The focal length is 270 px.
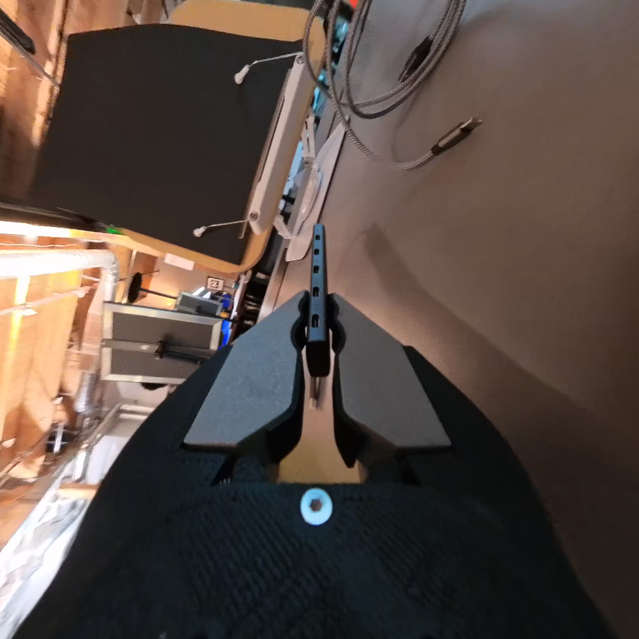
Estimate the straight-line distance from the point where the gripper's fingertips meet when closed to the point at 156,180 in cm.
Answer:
37.3

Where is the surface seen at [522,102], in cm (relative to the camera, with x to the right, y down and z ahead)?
(9.4, -10.1, 12.4)

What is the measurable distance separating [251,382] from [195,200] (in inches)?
14.50

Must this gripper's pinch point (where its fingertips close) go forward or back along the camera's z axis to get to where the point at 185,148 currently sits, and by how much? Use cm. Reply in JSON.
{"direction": "forward", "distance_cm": 21.7}

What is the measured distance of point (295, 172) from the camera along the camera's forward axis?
2.481 feet

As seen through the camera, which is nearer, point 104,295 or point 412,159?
point 412,159

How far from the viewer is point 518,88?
0.128 metres

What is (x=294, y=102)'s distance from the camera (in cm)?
31.9

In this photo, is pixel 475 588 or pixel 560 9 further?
pixel 560 9

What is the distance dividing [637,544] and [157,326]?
89.7 centimetres

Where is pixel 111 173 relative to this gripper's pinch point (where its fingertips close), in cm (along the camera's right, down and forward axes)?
(-31.3, -20.6, 25.3)

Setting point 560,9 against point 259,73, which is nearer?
point 560,9

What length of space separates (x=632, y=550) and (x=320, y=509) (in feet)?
0.247

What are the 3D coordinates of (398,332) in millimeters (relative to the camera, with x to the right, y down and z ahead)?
(48, 8, 163)

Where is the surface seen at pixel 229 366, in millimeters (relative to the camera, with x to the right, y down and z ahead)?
(-29, 15, 86)

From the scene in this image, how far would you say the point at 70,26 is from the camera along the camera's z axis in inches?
131.64

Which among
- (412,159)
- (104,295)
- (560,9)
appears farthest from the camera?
(104,295)

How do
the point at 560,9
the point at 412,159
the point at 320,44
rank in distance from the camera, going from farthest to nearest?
the point at 320,44, the point at 412,159, the point at 560,9

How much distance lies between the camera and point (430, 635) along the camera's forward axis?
0.121 ft

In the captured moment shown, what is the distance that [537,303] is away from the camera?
0.096m

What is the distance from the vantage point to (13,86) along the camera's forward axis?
2808mm

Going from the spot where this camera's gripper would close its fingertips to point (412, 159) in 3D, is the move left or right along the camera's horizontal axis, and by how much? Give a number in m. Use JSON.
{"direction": "right", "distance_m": 0.070}

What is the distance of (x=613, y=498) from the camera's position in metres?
0.067

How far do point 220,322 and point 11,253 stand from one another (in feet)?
10.345

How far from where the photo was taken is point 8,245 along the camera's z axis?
9.951ft

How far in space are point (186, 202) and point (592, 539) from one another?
17.65 inches

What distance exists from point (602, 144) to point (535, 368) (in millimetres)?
79
